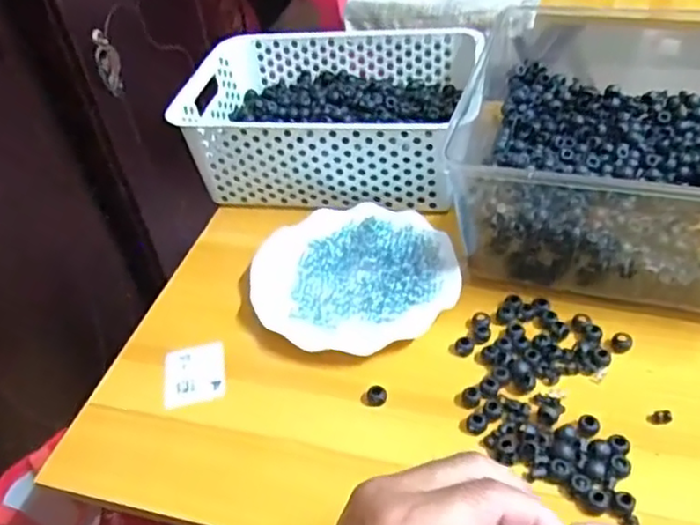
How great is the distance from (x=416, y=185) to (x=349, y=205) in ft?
0.244

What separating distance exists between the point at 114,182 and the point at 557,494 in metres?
0.734

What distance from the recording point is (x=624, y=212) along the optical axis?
59.5cm

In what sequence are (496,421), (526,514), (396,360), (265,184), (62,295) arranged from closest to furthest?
(526,514), (496,421), (396,360), (265,184), (62,295)

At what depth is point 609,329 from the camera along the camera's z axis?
536mm

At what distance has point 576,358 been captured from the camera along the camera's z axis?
1.710ft

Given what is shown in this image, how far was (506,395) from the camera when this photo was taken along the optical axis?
50.4 cm

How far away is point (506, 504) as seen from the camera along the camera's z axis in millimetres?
285

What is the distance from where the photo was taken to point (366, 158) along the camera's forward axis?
0.641 meters

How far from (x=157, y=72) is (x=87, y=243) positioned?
0.304 meters

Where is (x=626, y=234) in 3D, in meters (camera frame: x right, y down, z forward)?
(0.234, -0.023, 0.560)

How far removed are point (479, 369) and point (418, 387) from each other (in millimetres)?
52

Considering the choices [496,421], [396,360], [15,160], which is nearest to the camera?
[496,421]

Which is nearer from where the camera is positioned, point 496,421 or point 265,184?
point 496,421

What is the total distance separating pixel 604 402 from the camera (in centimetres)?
49.0

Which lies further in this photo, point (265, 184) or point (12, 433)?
point (12, 433)

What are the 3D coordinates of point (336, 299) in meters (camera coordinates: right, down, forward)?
(-0.012, 0.033, 0.592)

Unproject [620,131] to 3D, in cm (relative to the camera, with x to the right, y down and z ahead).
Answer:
(27.5, -13.3, 67.4)

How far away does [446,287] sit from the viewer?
0.575 m

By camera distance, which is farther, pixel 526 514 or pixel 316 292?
pixel 316 292

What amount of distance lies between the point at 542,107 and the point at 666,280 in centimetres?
25.4

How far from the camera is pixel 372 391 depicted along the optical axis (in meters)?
0.520

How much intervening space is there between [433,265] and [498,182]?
0.092 m
